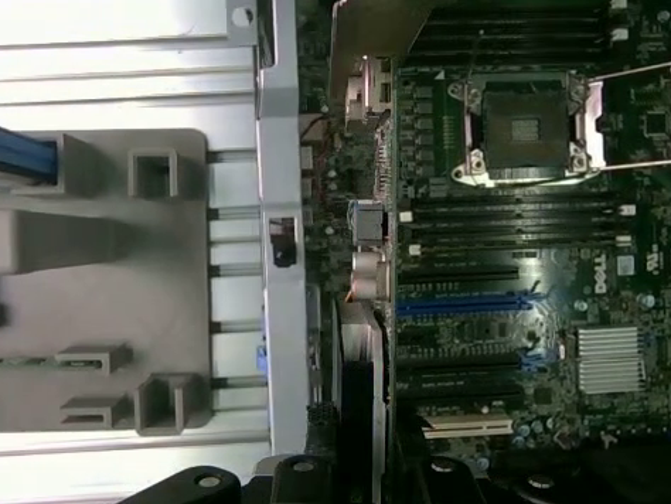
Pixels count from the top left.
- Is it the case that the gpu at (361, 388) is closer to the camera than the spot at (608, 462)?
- yes
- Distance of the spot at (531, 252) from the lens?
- 0.377m
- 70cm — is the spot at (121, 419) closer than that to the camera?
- yes
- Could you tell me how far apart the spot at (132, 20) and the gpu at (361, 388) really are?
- 0.349m
